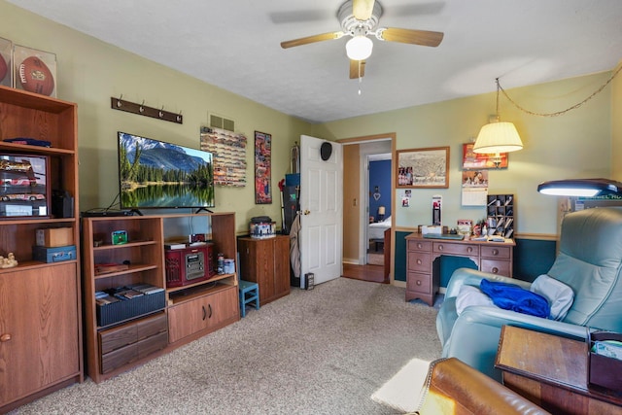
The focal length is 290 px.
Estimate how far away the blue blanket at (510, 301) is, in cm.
162.8
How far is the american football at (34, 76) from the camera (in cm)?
182.4
